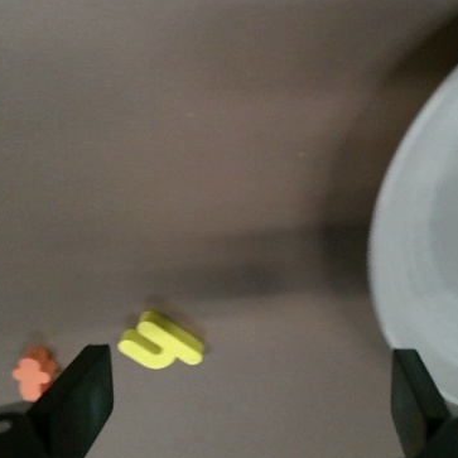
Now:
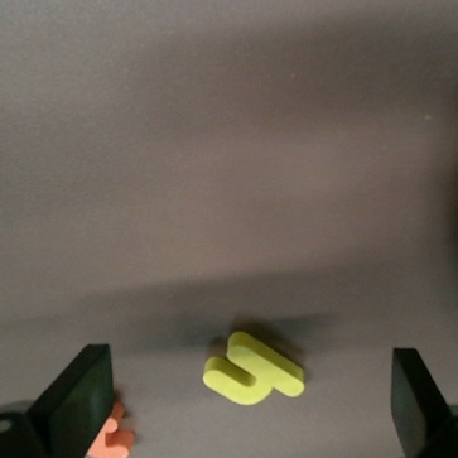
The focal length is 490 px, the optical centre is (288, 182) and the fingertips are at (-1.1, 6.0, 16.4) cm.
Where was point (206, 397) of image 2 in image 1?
[123, 360]
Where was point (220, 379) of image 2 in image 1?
[133, 347]
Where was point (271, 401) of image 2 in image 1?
[174, 368]
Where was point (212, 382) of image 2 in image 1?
[126, 350]
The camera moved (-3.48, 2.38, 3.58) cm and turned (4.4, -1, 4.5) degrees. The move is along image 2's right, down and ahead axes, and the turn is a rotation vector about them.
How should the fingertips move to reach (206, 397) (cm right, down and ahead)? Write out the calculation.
Same point in image 1: (123, 360)
Lens distortion: small
With the camera's turn undone = (123, 360) rotated by (-4.4, 1, -4.5) degrees = (144, 415)
Shift in x = 144 − 206 = -62 px
Pixels from centre = 144 − 288 = -144 px
Depth = (focal length × move right − pixels from centre × move ahead) ÷ shift = (490 × (-3.48) − (-144) × 3.58) ÷ (-62) = (-1705.2 − (-515.52)) ÷ (-62) = -1189.68 ÷ (-62) = 19.2 cm
Right of the camera = (x − centre x) × depth ÷ focal length = (206 − 288) × 19.2 ÷ 490 = -3.2 cm
Down from the camera = (y − centre y) × depth ÷ focal length = (397 − 182) × 19.2 ÷ 490 = 8.4 cm
Offset = (right, down, depth) − fingertips = (-3.2, 8.4, 19.2) − (-1.1, 6.0, 16.4) = (-2.1, 2.4, 2.8) cm
Between the fingers? no
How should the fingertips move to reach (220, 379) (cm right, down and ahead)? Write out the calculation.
Same point in image 1: (133, 347)
Lens distortion: small
With the camera's turn undone = (133, 347) rotated by (-4.4, 1, -4.5) degrees = (153, 401)
Shift in x = 153 − 220 = -67 px
Pixels from centre = 153 − 288 = -135 px
Depth = (focal length × move right − pixels from centre × move ahead) ÷ shift = (490 × (-3.48) − (-135) × 3.58) ÷ (-67) = (-1705.2 − (-483.3)) ÷ (-67) = -1221.9 ÷ (-67) = 18.2 cm
Right of the camera = (x − centre x) × depth ÷ focal length = (220 − 288) × 18.2 ÷ 490 = -2.5 cm
Down from the camera = (y − centre y) × depth ÷ focal length = (379 − 182) × 18.2 ÷ 490 = 7.3 cm
Offset = (right, down, depth) − fingertips = (-2.5, 7.3, 18.2) − (-1.1, 6.0, 16.4) = (-1.4, 1.3, 1.8) cm
Between the fingers? no
